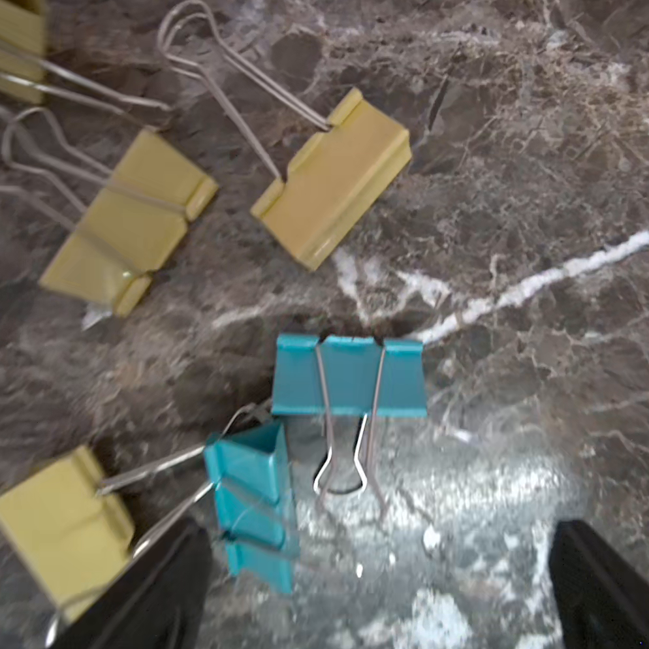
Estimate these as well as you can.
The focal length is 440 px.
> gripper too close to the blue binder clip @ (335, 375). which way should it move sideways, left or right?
Right.
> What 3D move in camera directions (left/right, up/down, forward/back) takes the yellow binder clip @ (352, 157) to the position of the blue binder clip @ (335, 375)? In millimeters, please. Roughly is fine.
Left: 6 mm, down: 66 mm and forward: 8 mm.
